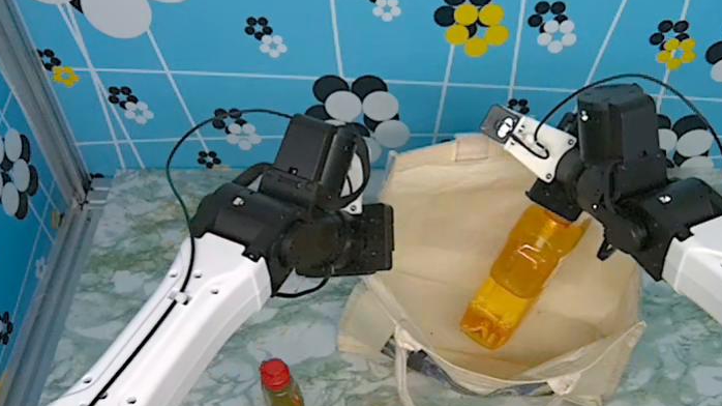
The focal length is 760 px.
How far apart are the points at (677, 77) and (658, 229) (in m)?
0.601
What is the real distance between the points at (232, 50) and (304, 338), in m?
0.423
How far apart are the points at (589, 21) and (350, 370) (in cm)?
58.1
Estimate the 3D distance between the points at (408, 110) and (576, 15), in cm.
28.3
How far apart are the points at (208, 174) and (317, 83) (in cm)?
25.8
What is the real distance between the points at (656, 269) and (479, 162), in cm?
30.1
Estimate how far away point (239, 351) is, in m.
1.036
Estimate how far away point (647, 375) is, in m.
1.010
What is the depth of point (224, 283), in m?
0.533
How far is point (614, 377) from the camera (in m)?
0.884
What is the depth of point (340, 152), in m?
0.642
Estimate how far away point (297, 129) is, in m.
0.621
